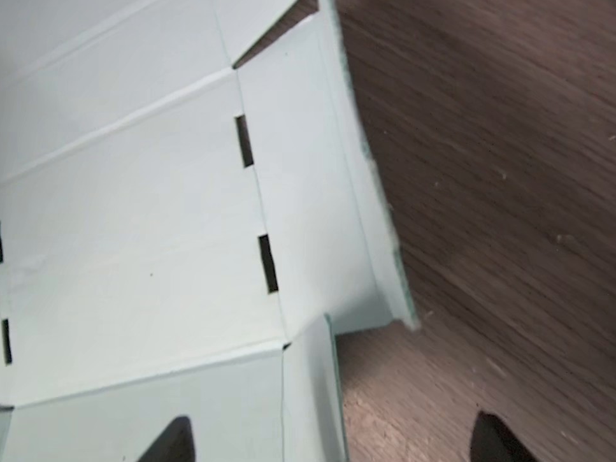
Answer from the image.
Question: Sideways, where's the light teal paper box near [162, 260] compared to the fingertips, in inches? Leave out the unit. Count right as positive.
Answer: -3.0

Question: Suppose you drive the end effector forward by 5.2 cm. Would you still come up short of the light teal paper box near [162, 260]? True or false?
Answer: True.

